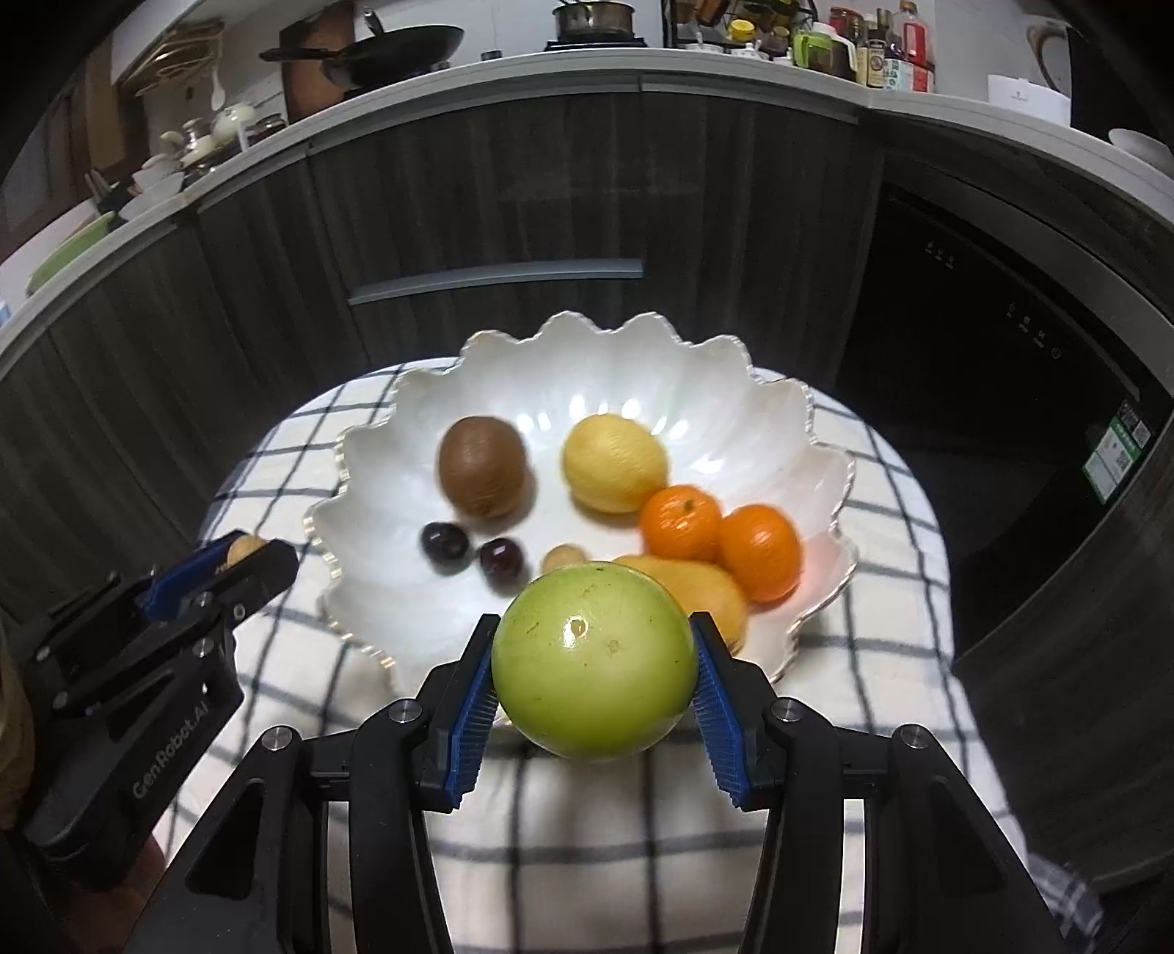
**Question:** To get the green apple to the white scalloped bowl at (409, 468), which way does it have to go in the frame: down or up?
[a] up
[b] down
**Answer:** a

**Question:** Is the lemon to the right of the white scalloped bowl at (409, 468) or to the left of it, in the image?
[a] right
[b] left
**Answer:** a

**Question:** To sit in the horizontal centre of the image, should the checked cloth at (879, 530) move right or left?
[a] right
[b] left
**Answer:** b

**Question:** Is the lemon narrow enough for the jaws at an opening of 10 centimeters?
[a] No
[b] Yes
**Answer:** b

